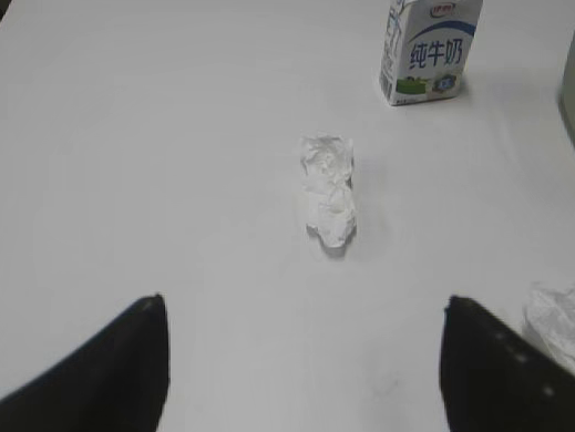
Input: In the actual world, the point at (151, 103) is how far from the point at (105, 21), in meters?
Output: 0.142
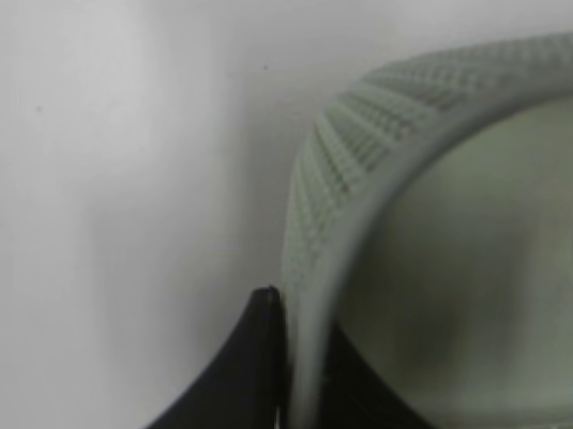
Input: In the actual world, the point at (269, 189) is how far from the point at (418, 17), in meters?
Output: 0.079
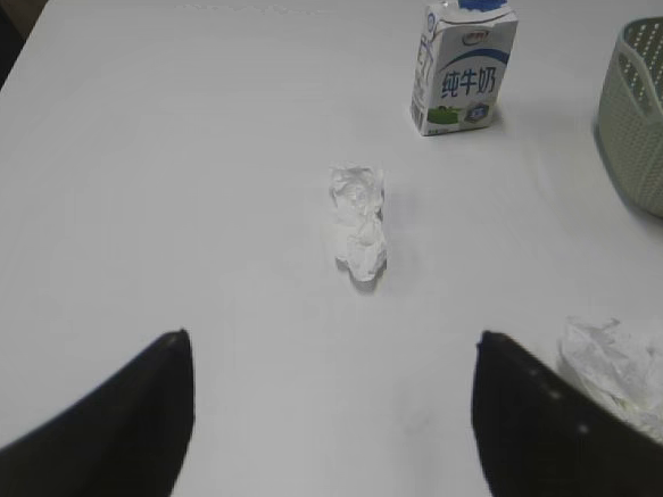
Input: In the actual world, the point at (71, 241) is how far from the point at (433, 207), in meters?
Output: 0.280
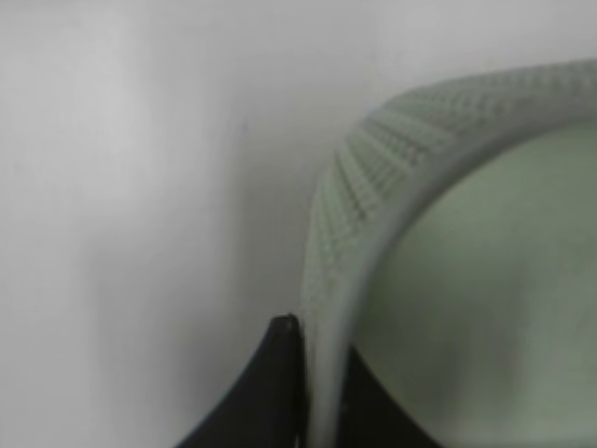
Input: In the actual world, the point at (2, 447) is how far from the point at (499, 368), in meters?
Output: 0.182
